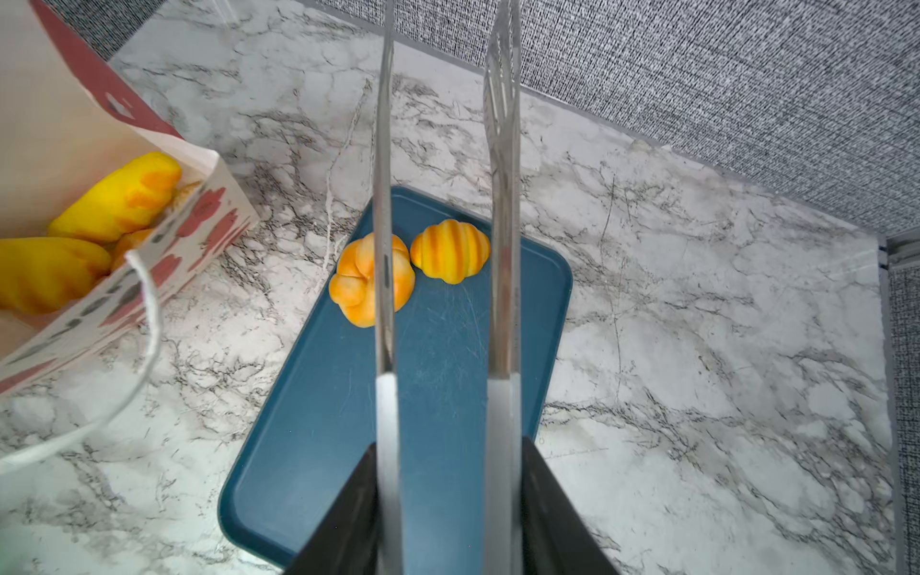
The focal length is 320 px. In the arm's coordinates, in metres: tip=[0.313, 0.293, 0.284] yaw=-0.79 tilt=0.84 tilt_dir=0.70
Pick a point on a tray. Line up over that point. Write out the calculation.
Tray: pixel (311, 436)
Where the gripper would land: (427, 427)
Error right in the image: about -0.118 m
Error up in the image: about -0.010 m
Image right, in the arm's axes = (cos(yaw), sin(yaw)) = (cos(-0.79), sin(-0.79)) = (0.704, -0.710)
Image up, in the arm's axes = (-sin(yaw), cos(yaw)) = (0.710, 0.704)
Move = error right * image right + error up * image up = -0.118 * (0.704, -0.710) + (-0.010) * (0.710, 0.704) = (-0.090, 0.077) m
Goal = tip + move = (0.313, 0.293) + (-0.090, 0.077) = (0.223, 0.370) m
Length of the move = sqrt((-0.090)^2 + 0.077^2) = 0.118 m
Lined up before moving (within 0.02 m)? 0.118 >= 0.02, so no
